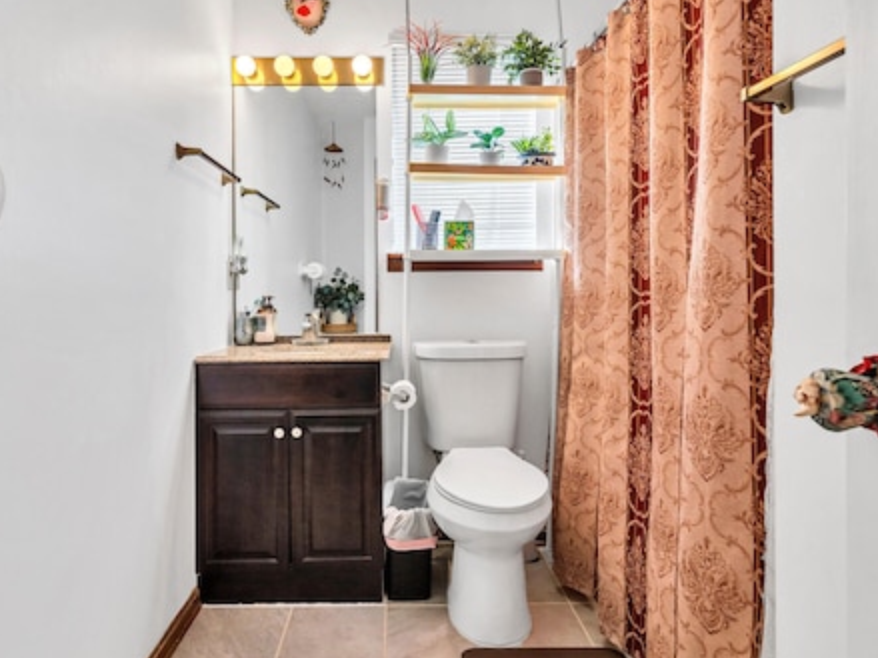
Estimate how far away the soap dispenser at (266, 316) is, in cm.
262.7
